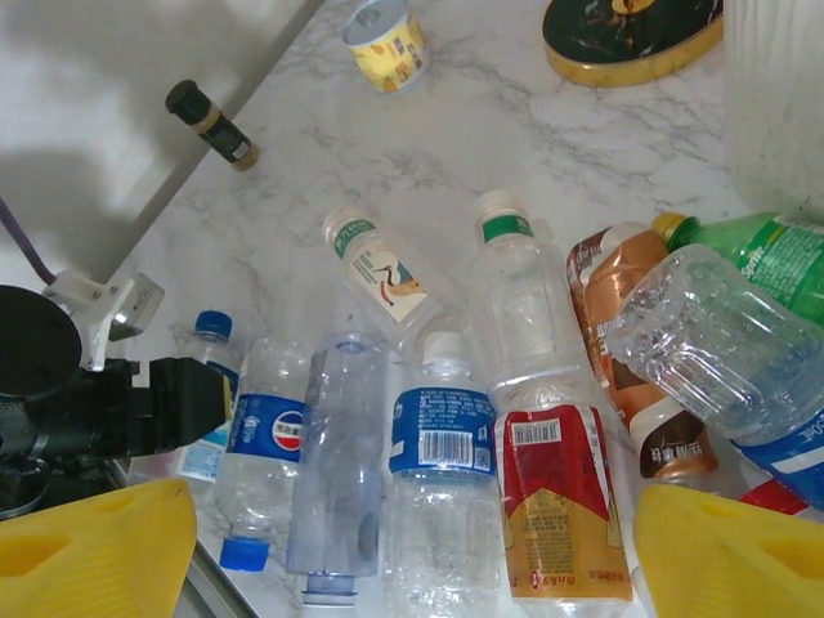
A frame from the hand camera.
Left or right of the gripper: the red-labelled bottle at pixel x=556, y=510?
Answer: right
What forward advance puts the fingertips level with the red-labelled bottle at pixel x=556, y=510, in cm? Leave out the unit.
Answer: 11.0
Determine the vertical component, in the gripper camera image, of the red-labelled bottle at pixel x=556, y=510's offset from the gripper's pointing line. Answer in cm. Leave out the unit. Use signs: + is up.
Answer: -11.3
